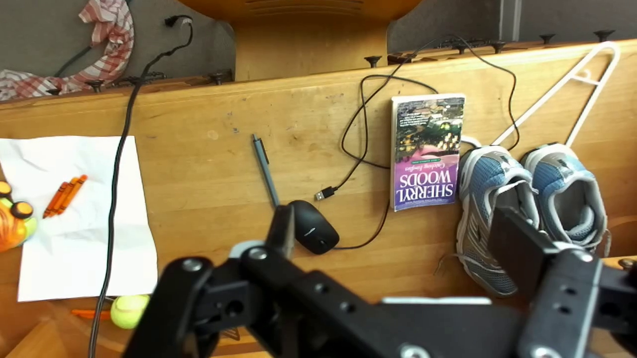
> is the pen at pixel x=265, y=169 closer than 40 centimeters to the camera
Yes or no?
no
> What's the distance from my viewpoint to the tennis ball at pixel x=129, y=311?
59.9 centimeters
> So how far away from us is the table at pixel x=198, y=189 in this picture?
58.0 centimeters
